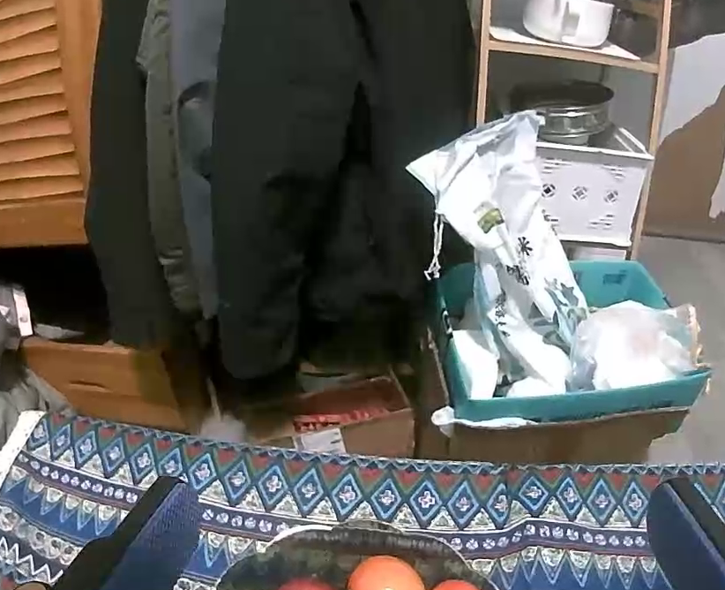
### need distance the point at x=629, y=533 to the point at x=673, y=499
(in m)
about 0.419 metres

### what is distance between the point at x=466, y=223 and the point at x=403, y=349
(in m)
about 0.437 metres

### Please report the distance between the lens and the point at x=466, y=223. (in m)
about 0.596 metres

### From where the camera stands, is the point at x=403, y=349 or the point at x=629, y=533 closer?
the point at x=629, y=533

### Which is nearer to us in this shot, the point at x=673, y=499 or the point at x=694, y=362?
the point at x=673, y=499

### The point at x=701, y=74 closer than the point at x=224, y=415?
no

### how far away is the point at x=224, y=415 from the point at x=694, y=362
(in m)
about 0.826 metres

